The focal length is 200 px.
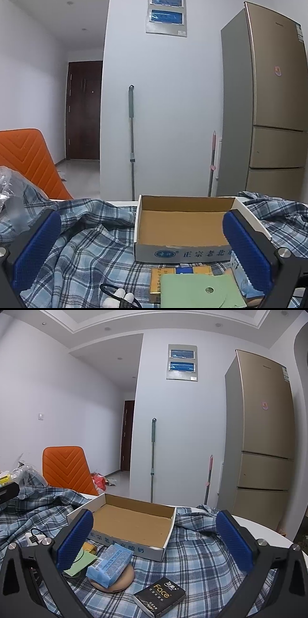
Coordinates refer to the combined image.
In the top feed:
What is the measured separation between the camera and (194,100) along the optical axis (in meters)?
1.448

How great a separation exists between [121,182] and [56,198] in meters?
0.666

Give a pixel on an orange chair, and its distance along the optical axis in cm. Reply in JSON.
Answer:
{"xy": [24, 158], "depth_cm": 75.1}

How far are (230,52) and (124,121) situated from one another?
969 millimetres

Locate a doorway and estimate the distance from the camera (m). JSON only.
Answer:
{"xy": [84, 111], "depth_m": 3.826}

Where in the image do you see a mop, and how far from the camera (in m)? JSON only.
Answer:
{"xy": [132, 145], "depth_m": 1.446}

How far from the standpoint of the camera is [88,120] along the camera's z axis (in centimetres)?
385.7

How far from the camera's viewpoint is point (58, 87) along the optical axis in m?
3.362

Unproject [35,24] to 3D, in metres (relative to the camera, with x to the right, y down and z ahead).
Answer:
(-1.703, -1.911, 2.002)

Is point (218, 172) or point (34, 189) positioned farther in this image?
point (218, 172)

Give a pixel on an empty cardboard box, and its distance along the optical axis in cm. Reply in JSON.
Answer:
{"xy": [182, 227], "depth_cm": 38.5}

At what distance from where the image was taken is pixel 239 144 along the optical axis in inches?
47.35

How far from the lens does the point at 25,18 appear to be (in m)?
1.692

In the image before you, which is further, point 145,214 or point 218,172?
point 218,172

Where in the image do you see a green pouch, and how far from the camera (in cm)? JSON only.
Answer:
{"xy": [198, 294], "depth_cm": 17.6}

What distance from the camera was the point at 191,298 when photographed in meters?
0.170

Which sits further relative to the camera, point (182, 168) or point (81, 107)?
point (81, 107)

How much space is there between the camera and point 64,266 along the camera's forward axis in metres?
0.225

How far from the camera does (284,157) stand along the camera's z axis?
105.6 cm

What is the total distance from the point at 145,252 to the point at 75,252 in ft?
0.374

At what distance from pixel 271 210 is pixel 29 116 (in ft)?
9.671

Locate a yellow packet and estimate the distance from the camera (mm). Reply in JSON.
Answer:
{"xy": [158, 278], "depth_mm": 220}

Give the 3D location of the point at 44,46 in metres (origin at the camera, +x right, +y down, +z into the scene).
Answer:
(-1.767, -1.790, 2.493)
